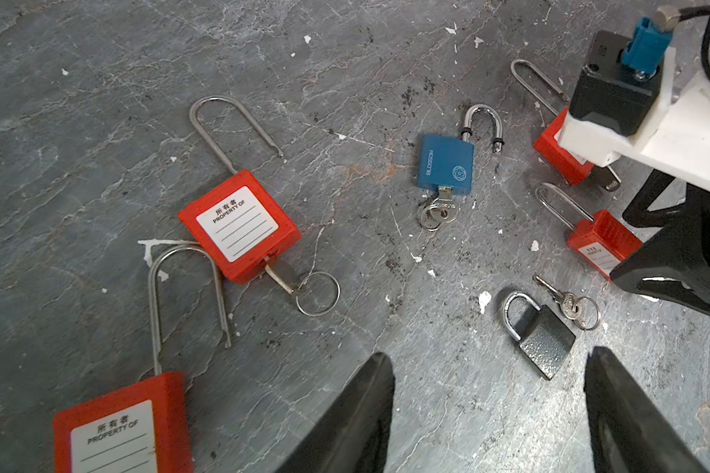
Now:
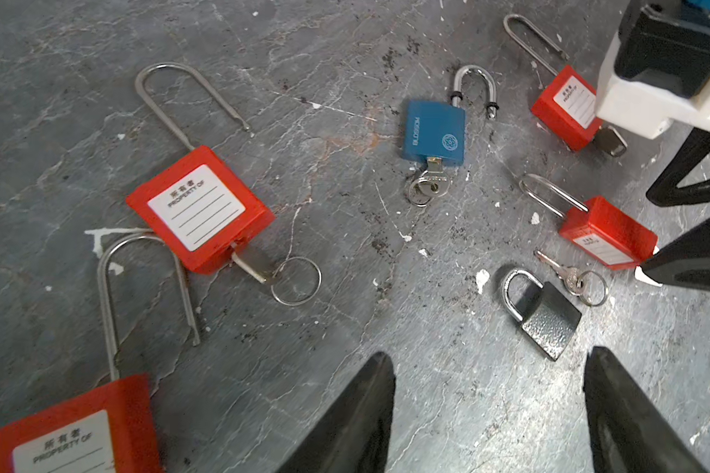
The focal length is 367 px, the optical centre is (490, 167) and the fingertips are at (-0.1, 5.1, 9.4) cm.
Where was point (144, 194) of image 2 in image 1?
[193, 210]
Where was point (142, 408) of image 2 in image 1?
[178, 402]
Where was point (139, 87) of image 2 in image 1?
[192, 116]
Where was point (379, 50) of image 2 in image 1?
[399, 89]
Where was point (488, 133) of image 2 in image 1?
[493, 165]
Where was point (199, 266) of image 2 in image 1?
[235, 276]
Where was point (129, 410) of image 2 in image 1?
[169, 402]
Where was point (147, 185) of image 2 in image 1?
[196, 202]
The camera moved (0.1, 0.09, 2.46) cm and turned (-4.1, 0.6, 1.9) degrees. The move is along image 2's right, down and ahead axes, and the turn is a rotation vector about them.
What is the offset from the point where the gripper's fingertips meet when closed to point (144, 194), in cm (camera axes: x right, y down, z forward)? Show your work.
Same point in image 1: (193, 210)
Lens distortion: small
Without the rotation = (193, 210) rotated by (4.1, -0.6, -1.9) degrees = (190, 194)
Shift in x = 190 - 144 = 46 px
Pixels from centre = 190 - 490 = -300 px
Depth = (focal length * move right - pixels from centre * move ahead) / shift = (367 * 0.1 - (-300) * 2.46) / 46 = (36.7 - (-738)) / 46 = 774.7 / 46 = 16.8 cm
Right of the camera = (x - centre x) * depth / focal length = (144 - 490) * 16.8 / 367 = -15.8 cm
Down from the camera = (y - centre y) * depth / focal length = (194 - 167) * 16.8 / 367 = 1.2 cm
Offset = (right, down, depth) - fingertips = (-15.8, 1.2, 16.8) - (-0.1, 5.1, 9.4) = (-15.7, -3.9, 7.4) cm
Would the fingertips close on that exact spot? no
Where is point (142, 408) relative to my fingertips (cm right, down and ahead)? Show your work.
Same point in image 1: (178, 402)
Lens distortion: small
Without the rotation = (178, 402) rotated by (4.1, -0.6, -1.9) degrees = (192, 378)
Shift in x = 192 - 142 = 50 px
Pixels from centre = 192 - 490 = -298 px
Depth = (focal length * move right - pixels from centre * move ahead) / shift = (367 * 0.1 - (-298) * 2.46) / 50 = (36.7 - (-733.08)) / 50 = 769.78 / 50 = 15.4 cm
Right of the camera: about -14.6 cm
Down from the camera: about 9.5 cm
Offset = (right, down, depth) - fingertips = (-14.6, 9.5, 15.4) - (-0.1, 5.1, 9.4) = (-14.5, 4.4, 6.0) cm
Would the fingertips close on that exact spot? no
